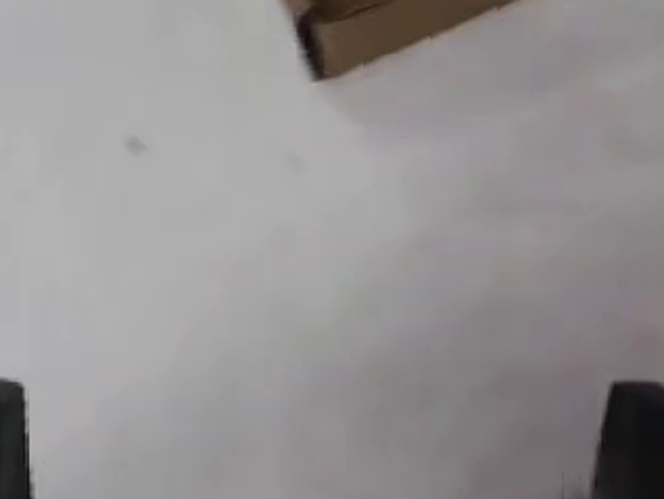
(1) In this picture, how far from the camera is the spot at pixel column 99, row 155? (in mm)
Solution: 281 millimetres.
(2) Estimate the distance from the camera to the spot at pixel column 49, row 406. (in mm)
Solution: 268 millimetres.
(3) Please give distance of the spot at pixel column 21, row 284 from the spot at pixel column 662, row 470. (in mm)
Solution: 208 millimetres.
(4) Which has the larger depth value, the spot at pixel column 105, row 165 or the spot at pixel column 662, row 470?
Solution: The spot at pixel column 105, row 165.
